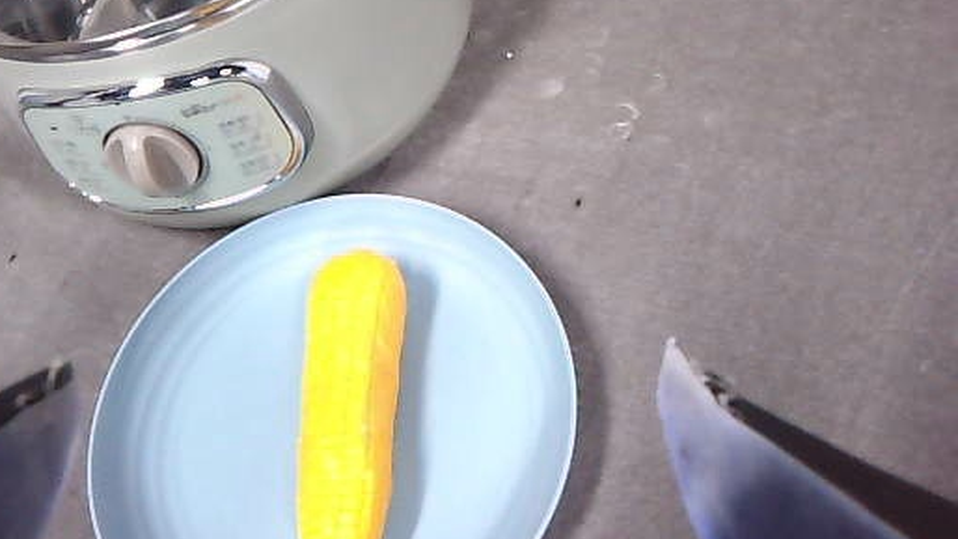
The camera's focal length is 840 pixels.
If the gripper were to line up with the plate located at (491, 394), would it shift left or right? Going by the photo, right.
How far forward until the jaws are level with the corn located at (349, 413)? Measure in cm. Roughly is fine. 15 cm or so.
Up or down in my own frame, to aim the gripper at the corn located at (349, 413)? Move down.
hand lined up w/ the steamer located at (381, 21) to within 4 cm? yes
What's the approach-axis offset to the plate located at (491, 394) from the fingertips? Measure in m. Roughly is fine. Looks like 0.17 m.
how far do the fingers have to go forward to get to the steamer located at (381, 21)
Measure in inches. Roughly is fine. Around 10 in forward.
